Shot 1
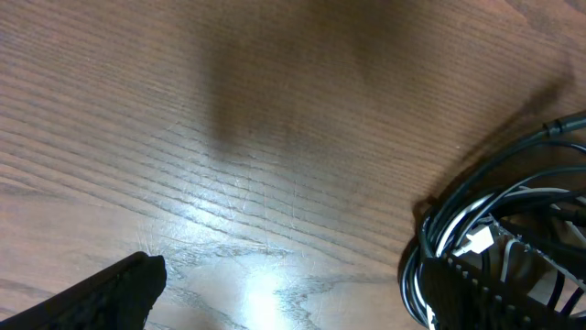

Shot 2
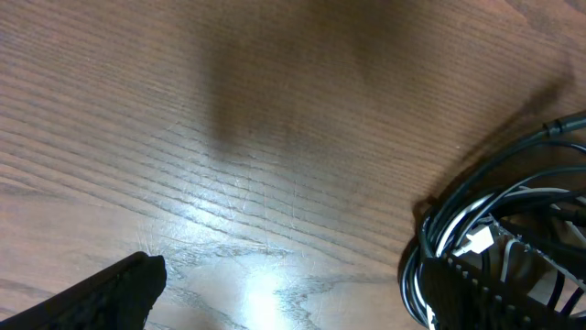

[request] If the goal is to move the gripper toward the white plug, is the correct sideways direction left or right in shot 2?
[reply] right
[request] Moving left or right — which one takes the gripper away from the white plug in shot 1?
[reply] left
